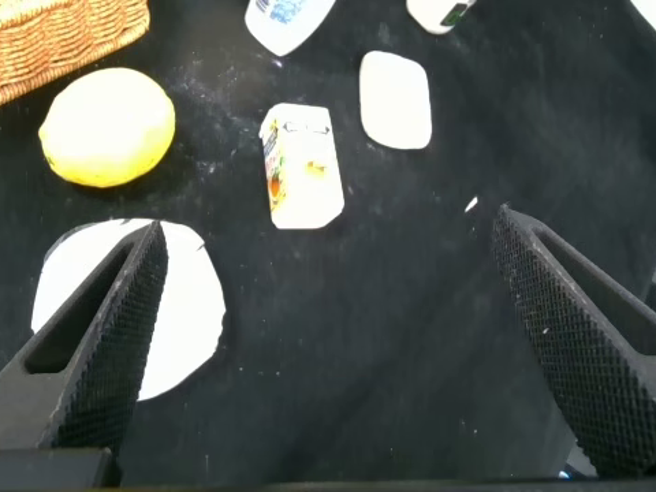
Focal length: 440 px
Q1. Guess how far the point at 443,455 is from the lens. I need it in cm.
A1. roughly 31.9 cm

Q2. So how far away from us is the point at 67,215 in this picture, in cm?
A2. roughly 26.0 cm

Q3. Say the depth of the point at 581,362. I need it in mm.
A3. roughly 91 mm

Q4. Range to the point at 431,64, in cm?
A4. roughly 44.2 cm

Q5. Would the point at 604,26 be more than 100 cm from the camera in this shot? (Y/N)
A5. N

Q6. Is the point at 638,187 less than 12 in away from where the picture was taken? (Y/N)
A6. N

